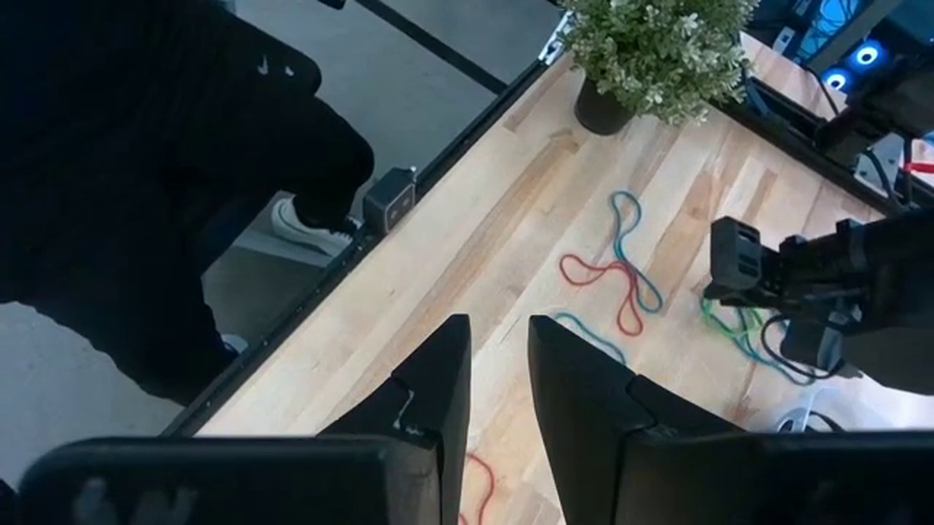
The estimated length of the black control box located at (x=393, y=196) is 0.063 m.
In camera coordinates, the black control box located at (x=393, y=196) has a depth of 0.432 m.
